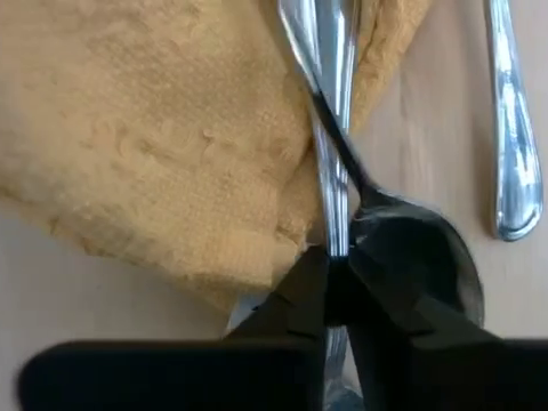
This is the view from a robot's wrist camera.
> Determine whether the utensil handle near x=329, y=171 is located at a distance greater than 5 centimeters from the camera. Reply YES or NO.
YES
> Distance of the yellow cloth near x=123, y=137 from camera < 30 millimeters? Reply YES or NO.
NO
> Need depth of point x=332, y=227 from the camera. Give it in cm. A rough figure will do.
10 centimeters
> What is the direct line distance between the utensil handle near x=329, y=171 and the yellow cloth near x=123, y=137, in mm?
52 millimeters
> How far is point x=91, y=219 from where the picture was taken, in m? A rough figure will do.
0.08 meters
